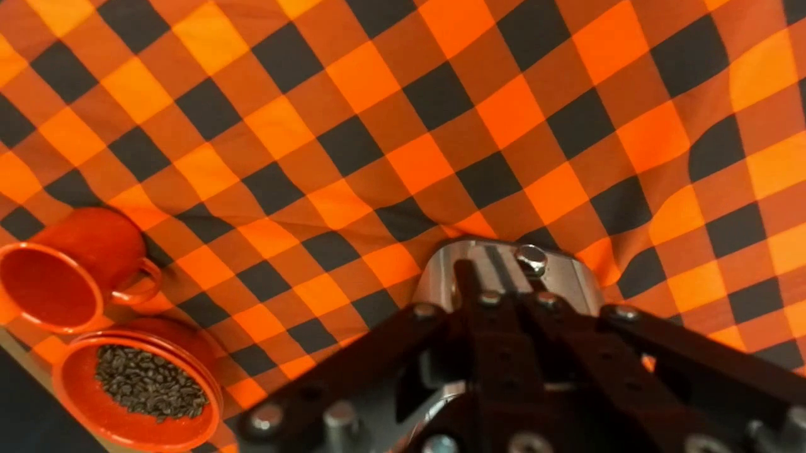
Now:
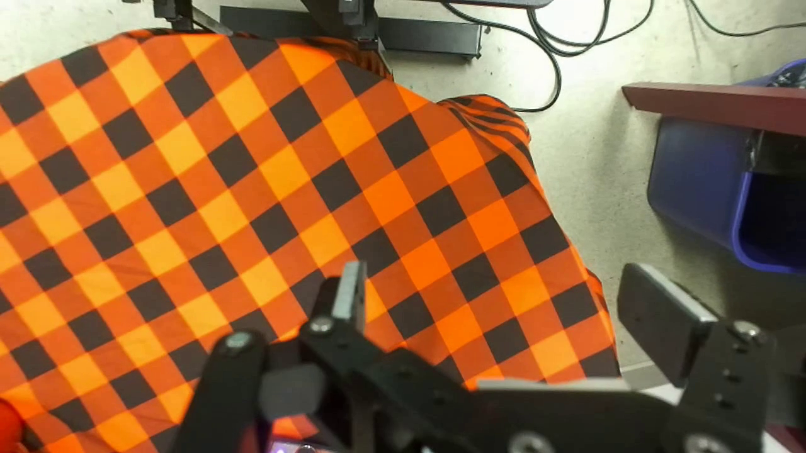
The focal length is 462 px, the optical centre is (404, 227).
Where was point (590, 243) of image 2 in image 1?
hidden
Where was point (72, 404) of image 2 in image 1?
[197, 208]
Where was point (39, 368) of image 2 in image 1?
[150, 166]
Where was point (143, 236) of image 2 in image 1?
out of view
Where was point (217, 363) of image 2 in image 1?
on the gripper
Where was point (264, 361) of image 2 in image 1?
on the gripper
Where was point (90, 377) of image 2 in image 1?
[215, 176]
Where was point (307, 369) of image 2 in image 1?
on the gripper
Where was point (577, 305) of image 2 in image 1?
out of view
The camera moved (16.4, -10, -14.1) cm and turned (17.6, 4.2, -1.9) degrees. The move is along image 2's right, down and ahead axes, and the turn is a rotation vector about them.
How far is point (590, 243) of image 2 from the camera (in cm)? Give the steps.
Match in image 1: hidden, so can't triangulate
Estimated depth ≈ 122.6 cm
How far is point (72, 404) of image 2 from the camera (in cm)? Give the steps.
Match in image 1: (197, 208)
Lens distortion: small
Corrected for the turn = (197, 208) rotated by (-17.6, -4.2, 1.9) degrees = (145, 347)
Shift in x = 145 - 72 = 73 px
Pixels from centre = 145 - 404 = -259 px
Depth = (focal length · move right - pixels from centre · move ahead) / shift = (462 · 16.4 - (-259) · (-14.1)) / 73 = (7576.8 - 3651.9) / 73 = 3924.9 / 73 = 53.8 cm
